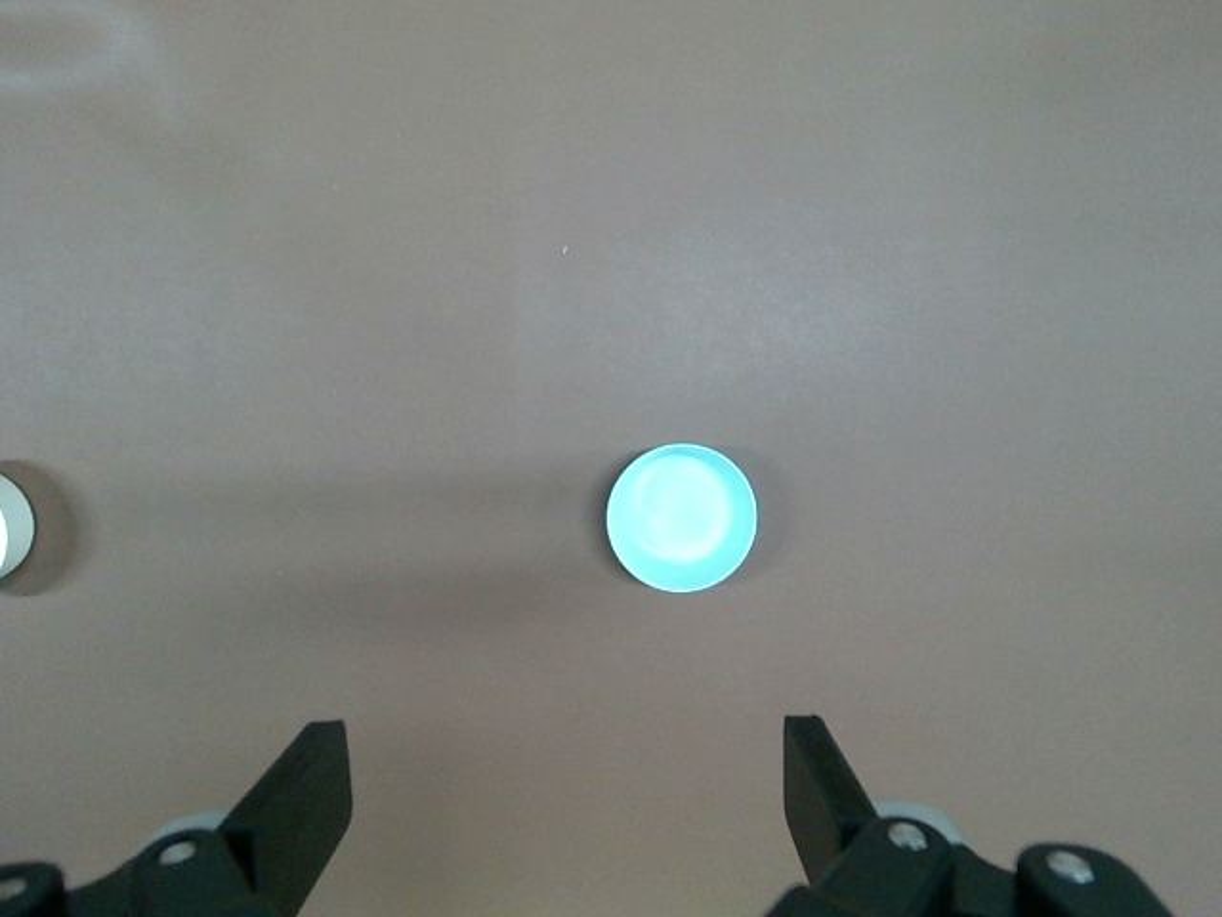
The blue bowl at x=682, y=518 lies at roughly sixty-one centimetres from the camera.
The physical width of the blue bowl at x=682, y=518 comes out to twelve centimetres.
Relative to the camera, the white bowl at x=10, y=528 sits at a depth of fifty-eight centimetres.
